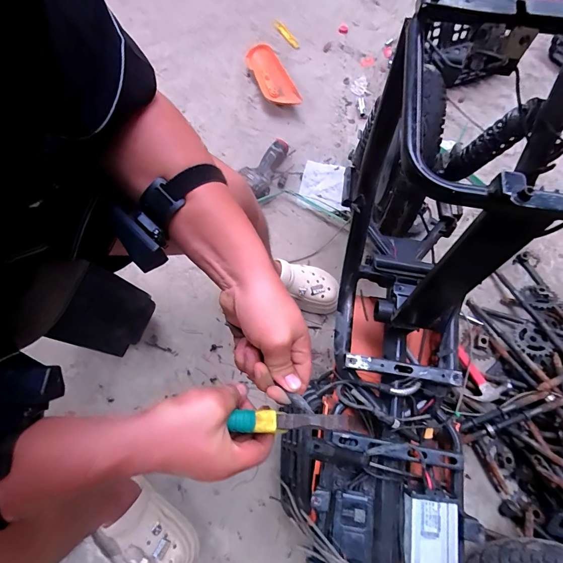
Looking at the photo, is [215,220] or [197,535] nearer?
[215,220]

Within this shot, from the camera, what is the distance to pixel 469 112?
1.202 metres

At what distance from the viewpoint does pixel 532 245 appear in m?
1.005

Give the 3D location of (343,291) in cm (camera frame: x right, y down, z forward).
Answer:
(11.4, 1.8, 61.8)

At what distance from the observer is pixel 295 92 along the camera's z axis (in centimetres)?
112.1

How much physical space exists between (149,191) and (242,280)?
123 mm

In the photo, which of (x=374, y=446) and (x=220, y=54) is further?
(x=220, y=54)

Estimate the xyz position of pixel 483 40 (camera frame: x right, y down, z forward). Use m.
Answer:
(0.242, -0.289, 0.401)

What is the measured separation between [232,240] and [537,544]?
79.7cm

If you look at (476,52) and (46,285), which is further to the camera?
(46,285)

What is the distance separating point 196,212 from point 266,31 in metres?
1.302

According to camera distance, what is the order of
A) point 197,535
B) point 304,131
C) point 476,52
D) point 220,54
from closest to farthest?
point 476,52, point 197,535, point 304,131, point 220,54

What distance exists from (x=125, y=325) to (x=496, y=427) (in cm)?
87.2

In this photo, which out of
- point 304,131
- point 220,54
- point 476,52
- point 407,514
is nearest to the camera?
point 476,52

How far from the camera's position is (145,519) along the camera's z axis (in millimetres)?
679

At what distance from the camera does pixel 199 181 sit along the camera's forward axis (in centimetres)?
33.3

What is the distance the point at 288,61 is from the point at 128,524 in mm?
1445

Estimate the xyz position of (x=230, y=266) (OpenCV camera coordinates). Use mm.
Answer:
(-49, -14, 321)

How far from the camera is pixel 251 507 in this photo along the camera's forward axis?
0.747m

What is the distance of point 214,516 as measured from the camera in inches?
29.16

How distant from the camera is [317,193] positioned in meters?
1.054

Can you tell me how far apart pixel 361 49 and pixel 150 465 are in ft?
4.780

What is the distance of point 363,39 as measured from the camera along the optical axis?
130.2 cm
